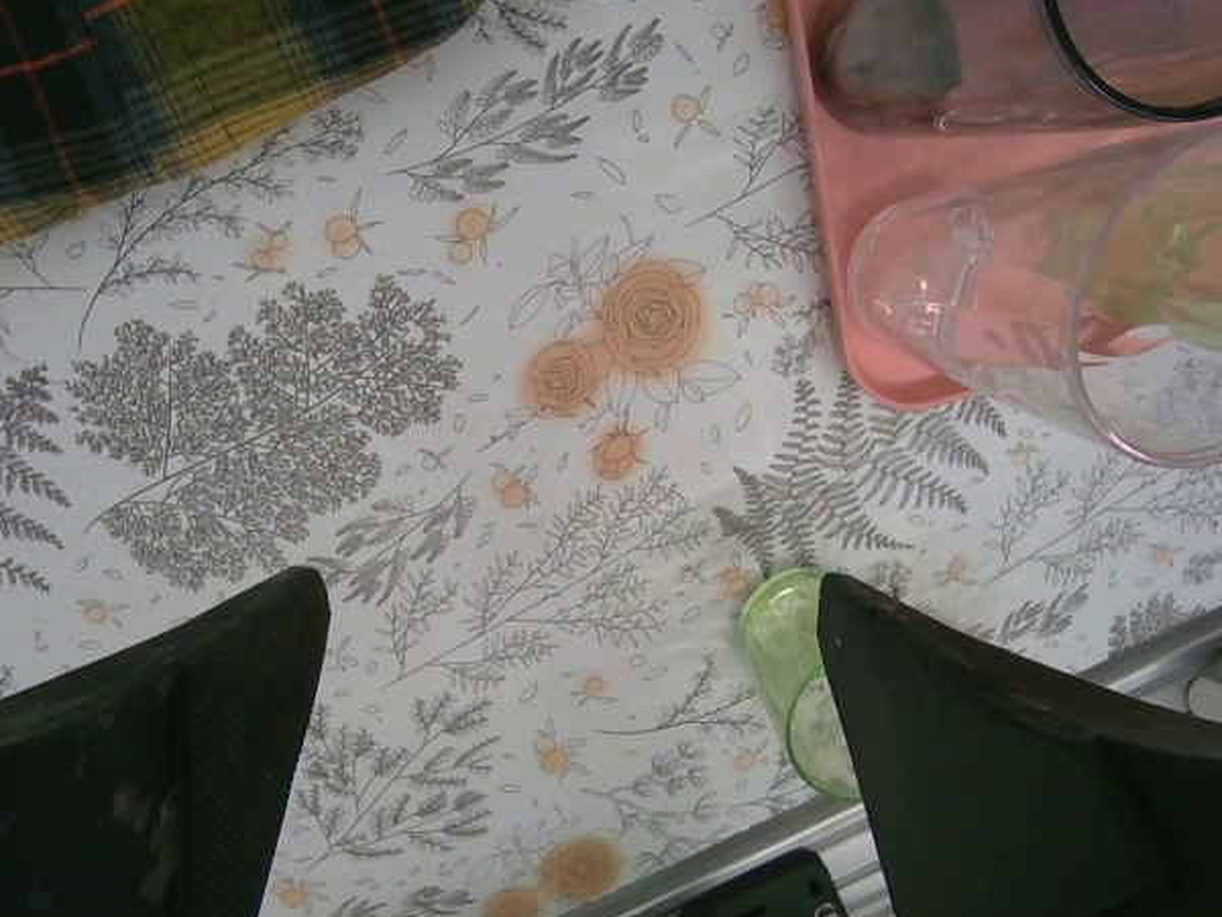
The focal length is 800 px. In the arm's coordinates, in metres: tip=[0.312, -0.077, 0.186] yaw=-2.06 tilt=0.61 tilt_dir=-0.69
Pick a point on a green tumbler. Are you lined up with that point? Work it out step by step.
Green tumbler: pixel (791, 649)
Going straight down, the gripper lands at: (513, 415)
Gap right in the picture ≈ 0.099 m
Gap up in the picture ≈ -0.082 m
Picture right, in the arm's axes = (cos(yaw), sin(yaw)) = (cos(-2.06), sin(-2.06)) = (-0.470, -0.883)
Picture up, in the arm's axes = (-sin(yaw), cos(yaw)) = (0.883, -0.470)
Move = gap right * picture right + gap up * picture up = 0.099 * (-0.470, -0.883) + (-0.082) * (0.883, -0.470) = (-0.119, -0.049) m
New position = tip + move = (0.312, -0.077) + (-0.119, -0.049) = (0.193, -0.126) m
Length of the move = sqrt((-0.119)^2 + (-0.049)^2) = 0.129 m
Lined up (within 0.02 m)? 0.129 >= 0.02, so no
